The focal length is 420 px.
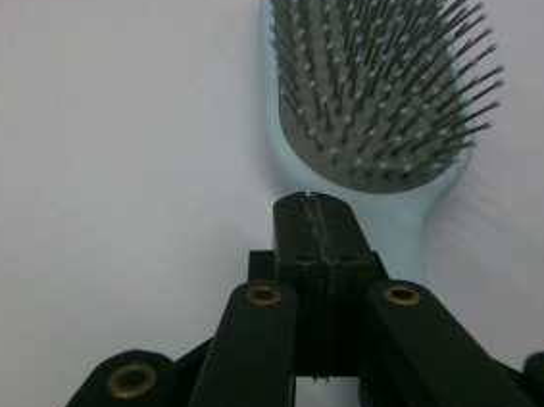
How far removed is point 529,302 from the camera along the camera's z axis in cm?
13.9

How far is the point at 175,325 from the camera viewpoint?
0.132 meters

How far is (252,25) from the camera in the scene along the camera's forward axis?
0.173 metres

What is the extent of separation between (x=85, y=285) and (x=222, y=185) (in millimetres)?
56

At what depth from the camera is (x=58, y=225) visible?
14.2cm

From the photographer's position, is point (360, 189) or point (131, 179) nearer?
point (360, 189)

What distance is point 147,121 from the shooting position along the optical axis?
157 millimetres

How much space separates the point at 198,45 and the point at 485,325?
148 mm

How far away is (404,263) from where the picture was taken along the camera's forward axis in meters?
0.109

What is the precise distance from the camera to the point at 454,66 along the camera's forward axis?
5.33 inches

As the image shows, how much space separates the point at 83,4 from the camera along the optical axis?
0.174m

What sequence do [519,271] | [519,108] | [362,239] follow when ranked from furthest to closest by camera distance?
[519,108]
[519,271]
[362,239]

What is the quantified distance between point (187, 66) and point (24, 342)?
0.113 meters

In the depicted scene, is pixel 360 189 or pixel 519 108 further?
pixel 519 108

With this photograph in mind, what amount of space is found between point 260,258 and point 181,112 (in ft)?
0.286

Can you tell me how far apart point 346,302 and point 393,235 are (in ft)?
0.135

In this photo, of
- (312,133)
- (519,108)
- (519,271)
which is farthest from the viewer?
(519,108)

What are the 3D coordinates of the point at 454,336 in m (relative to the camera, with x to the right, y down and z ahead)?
(0.027, 0.019, 0.061)

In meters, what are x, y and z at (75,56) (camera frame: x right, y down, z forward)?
(-0.078, -0.059, 0.165)

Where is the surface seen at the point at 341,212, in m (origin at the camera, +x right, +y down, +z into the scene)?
(0.016, 0.002, 0.098)

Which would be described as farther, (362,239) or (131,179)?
(131,179)

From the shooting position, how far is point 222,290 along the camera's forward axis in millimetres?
137

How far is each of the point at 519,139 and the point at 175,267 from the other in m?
0.137
